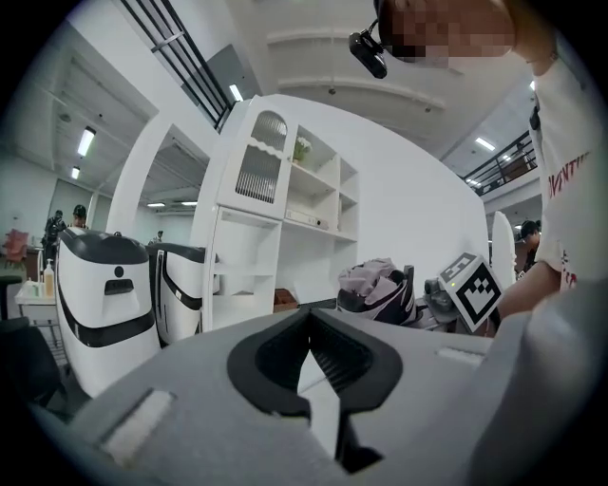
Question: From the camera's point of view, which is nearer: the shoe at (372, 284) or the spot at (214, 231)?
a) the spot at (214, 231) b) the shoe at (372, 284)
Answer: b)

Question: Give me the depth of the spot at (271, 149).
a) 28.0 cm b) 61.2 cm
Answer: b)

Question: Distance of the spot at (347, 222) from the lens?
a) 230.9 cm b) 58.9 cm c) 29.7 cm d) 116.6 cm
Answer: d)

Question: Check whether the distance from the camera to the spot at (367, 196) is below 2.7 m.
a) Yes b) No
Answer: a)

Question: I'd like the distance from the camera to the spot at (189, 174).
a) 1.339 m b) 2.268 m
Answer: b)

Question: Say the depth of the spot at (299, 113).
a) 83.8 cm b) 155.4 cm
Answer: b)

